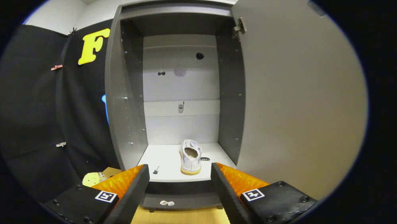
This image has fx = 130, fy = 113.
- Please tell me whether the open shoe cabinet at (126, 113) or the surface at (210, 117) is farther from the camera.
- the surface at (210, 117)
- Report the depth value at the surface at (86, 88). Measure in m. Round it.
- 0.64 meters
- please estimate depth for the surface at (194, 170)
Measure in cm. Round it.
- 36 centimeters
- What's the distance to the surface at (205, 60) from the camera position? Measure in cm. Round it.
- 54 centimeters
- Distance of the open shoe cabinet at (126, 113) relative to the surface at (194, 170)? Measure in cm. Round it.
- 29 centimeters
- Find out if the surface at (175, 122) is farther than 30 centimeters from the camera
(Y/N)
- Y
